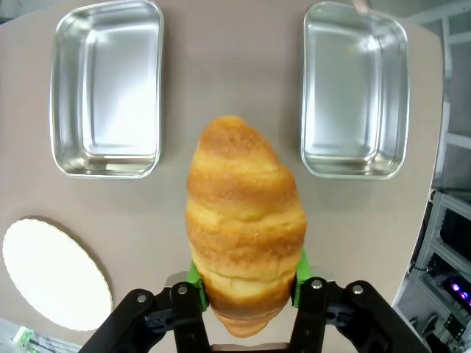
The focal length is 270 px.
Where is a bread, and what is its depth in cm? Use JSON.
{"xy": [244, 221], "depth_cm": 10.1}
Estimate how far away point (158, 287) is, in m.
0.354
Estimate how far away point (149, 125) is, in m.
0.292
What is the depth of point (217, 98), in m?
0.289
